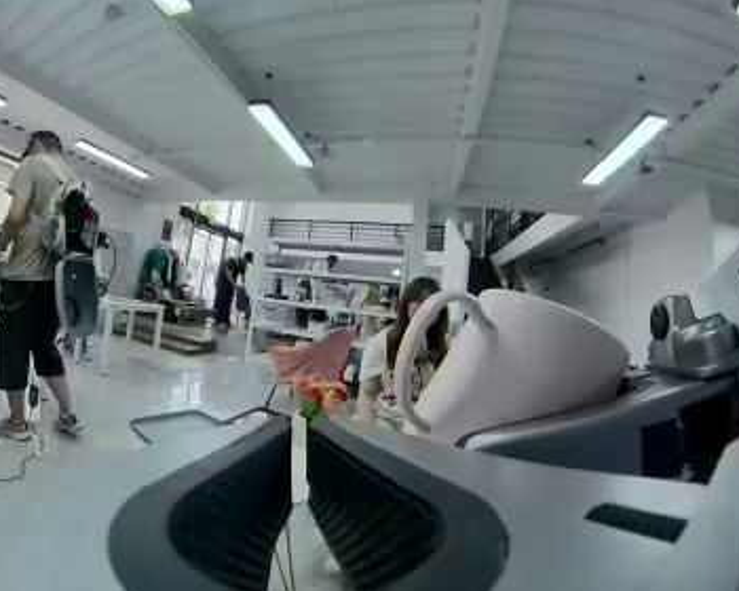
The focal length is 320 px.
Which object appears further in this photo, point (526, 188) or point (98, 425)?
point (526, 188)

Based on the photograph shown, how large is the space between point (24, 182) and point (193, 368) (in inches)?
114.70

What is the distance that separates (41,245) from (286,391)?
2.65 metres

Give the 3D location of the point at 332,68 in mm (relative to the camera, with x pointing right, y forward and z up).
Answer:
(-221, 2152, 1784)

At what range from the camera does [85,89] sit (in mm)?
1975

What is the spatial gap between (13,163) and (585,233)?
29.949ft

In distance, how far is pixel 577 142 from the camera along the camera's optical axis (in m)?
2.86

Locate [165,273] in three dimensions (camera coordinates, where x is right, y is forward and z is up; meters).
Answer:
(-3.108, 4.254, 0.299)

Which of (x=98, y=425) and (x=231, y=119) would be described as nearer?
(x=98, y=425)

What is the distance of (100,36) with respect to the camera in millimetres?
1414

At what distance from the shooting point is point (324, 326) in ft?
13.82

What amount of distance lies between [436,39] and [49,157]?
8.300 feet

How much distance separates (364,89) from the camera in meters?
2.43

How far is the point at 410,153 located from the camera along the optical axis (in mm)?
3540

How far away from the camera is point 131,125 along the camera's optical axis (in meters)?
2.77

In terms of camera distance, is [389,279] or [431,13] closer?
[431,13]

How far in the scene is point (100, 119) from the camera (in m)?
2.37

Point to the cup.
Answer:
(533, 359)
